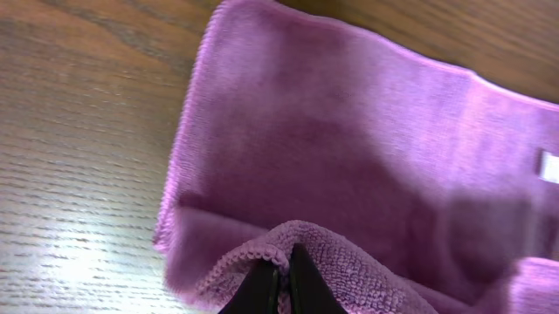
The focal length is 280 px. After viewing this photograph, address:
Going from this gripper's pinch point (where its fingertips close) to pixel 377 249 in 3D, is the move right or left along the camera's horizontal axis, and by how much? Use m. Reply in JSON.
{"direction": "right", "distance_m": 0.064}

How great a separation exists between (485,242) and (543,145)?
9.2 cm

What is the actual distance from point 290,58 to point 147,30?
0.07 meters

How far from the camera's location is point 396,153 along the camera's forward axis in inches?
7.19

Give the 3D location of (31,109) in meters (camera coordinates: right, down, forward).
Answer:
(-0.112, -0.021, 0.125)

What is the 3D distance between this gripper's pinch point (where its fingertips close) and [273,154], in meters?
0.07

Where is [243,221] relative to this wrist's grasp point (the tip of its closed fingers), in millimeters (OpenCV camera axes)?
(-20, 1, 57)

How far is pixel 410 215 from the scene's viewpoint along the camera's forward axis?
191 mm

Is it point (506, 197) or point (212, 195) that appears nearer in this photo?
point (212, 195)

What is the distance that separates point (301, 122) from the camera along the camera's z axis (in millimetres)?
163

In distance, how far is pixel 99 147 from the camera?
0.441 ft

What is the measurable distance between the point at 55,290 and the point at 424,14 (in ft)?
0.85

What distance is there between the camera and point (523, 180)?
0.722ft

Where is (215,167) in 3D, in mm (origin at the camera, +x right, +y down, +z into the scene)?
(-35, 6, 151)

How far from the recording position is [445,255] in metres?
0.20

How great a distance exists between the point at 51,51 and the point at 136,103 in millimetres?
40

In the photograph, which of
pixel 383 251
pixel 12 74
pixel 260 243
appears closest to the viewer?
pixel 260 243

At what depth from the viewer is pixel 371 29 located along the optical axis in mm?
172

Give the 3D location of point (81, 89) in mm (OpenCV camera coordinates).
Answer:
(-93, -32, 130)

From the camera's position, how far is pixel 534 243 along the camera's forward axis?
9.08 inches

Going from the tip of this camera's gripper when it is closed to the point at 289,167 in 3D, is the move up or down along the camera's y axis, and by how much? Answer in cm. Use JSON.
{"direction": "up", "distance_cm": 2.8}

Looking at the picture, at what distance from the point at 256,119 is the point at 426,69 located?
0.12 meters

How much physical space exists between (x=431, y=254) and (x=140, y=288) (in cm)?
18.5

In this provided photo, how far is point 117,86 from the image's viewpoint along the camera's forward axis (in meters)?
0.13

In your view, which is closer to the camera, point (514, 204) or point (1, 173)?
point (1, 173)

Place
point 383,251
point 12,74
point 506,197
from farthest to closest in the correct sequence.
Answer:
point 506,197
point 383,251
point 12,74

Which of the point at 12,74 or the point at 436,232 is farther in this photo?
the point at 436,232
